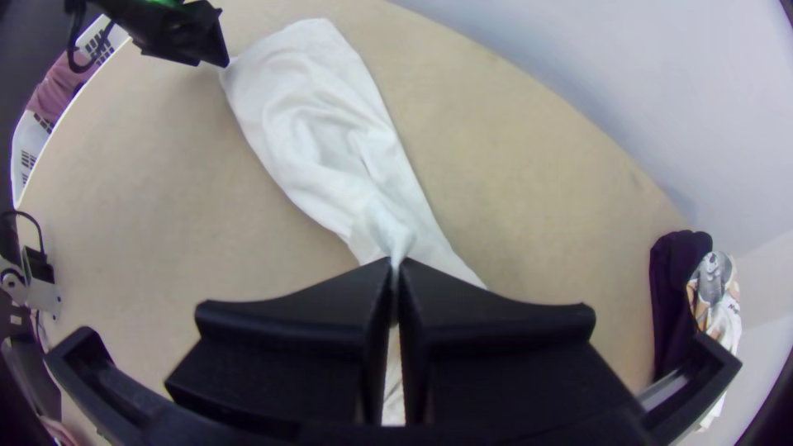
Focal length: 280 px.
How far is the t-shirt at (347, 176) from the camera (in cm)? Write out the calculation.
True span ≈ 10.8 cm
Endpoints: (296, 204), (402, 147)
Span in the image = √((402 - 296)² + (204 - 147)²) = 120 px
Distance = focal length × true span / span in the image = 280 × 10.8 / 120 = 25.2 cm
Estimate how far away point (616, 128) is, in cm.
37.4
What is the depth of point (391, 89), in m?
0.308
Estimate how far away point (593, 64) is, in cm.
31.9
